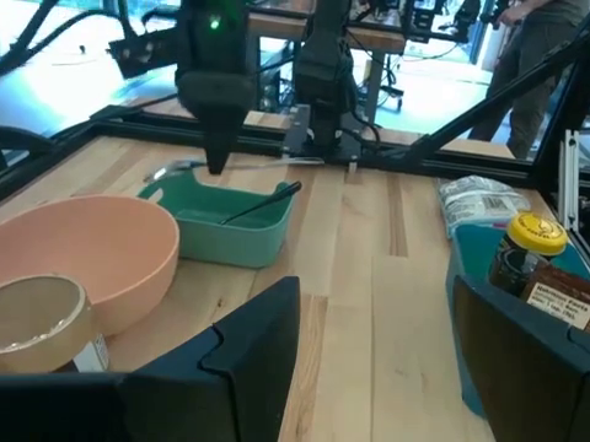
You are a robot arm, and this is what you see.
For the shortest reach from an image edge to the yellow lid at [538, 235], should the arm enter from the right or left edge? right
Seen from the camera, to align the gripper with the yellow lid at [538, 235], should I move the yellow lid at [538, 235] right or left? left
